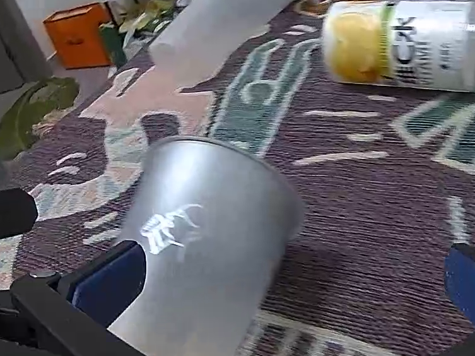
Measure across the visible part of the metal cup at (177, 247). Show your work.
True size ~ 6.8 cm
Endpoints: (124, 221), (267, 292)
Size in pixels = sqrt((267 - 124)**2 + (292 - 221)**2) = 160 px
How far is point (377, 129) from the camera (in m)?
0.30
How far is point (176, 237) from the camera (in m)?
0.18
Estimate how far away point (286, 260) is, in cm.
24.1
